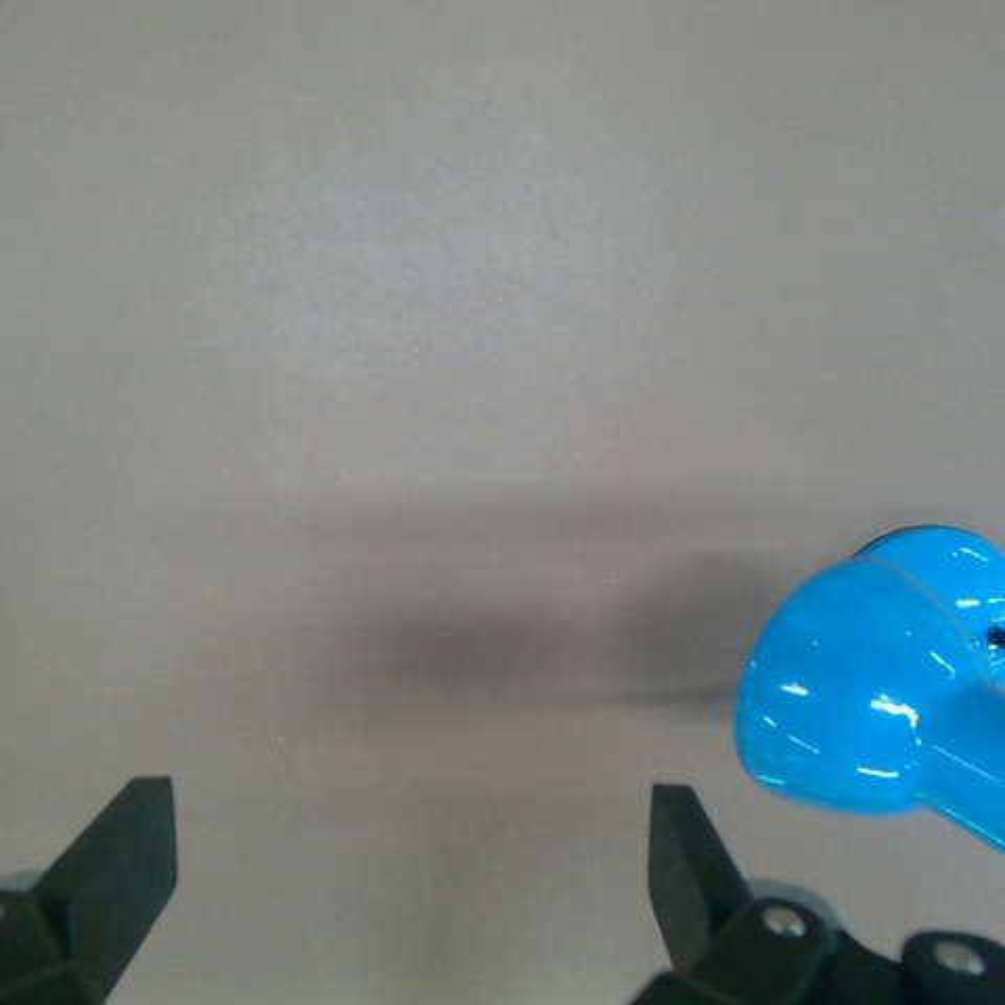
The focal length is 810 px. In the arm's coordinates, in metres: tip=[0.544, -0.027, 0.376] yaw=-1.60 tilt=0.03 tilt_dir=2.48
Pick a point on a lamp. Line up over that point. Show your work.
Lamp: pixel (876, 710)
Going straight down, the gripper lands at: (461, 516)
Gap right in the picture ≈ 0.162 m
Gap up in the picture ≈ -0.041 m
Picture right, in the arm's axes = (cos(yaw), sin(yaw)) = (cos(-1.60), sin(-1.60)) = (-0.029, -1.000)
Picture up, in the arm's axes = (-sin(yaw), cos(yaw)) = (1.000, -0.029)
Move = gap right × picture right + gap up × picture up = 0.162 × (-0.029, -1.000) + (-0.041) × (1.000, -0.029) = (-0.046, -0.161) m
New position = tip + move = (0.544, -0.027) + (-0.046, -0.161) = (0.498, -0.188) m
Distance to move = √((-0.046)² + (-0.161)²) = 0.167 m
Lined up before moving (within 0.02 m)? 0.167 ≥ 0.02, so no
